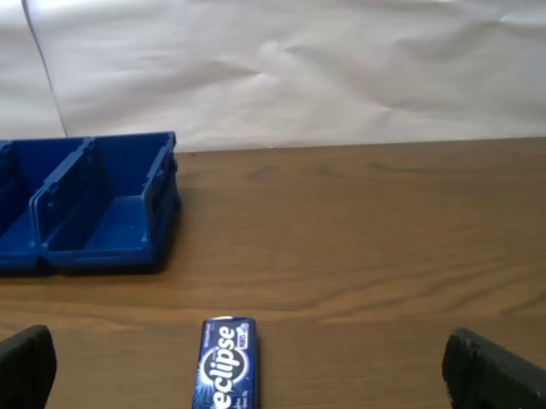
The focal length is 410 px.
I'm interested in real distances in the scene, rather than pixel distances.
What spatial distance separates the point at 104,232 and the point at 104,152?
9.7cm

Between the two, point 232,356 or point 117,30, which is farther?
point 117,30

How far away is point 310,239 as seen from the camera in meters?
0.42

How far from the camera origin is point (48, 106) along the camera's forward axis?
0.56 metres

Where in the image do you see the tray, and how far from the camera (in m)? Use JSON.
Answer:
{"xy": [111, 228], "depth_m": 0.436}

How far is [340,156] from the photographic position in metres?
0.58

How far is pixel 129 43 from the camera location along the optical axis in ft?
1.70

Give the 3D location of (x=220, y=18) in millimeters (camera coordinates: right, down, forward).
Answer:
(-66, -231, 504)

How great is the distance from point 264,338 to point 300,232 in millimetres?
141

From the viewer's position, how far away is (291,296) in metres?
0.35

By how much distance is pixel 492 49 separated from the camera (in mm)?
543

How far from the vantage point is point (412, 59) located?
0.54 meters

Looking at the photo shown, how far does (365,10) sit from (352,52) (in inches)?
1.98

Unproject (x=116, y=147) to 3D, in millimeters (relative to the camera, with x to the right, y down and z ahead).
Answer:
(-180, -65, 462)

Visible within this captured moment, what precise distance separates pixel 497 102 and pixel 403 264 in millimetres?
342

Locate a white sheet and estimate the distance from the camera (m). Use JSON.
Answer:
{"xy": [357, 48], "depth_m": 0.531}

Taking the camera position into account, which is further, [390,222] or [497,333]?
[390,222]

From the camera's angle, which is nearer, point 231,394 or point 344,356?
point 231,394

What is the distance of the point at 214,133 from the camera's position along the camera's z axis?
589mm
